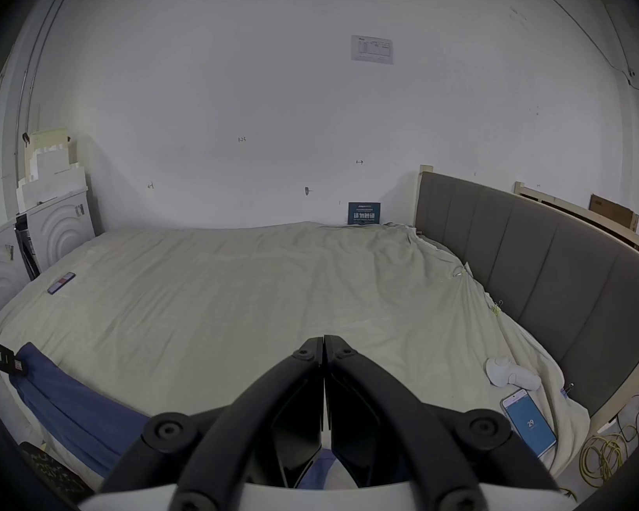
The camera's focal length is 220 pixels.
[INFO] the surface at (395, 124) observed depth: 97.7 cm
[INFO] farther one between the surface at (271, 182) and the surface at (448, 252): the surface at (271, 182)
[INFO] the surface at (388, 353) camera depth: 40.9 cm
[INFO] the surface at (213, 170) depth from viewpoint: 106.3 cm
[INFO] est. distance the surface at (320, 225) to the surface at (448, 252): 65.1 cm
[INFO] the surface at (444, 209) z distance from camera: 78.6 cm
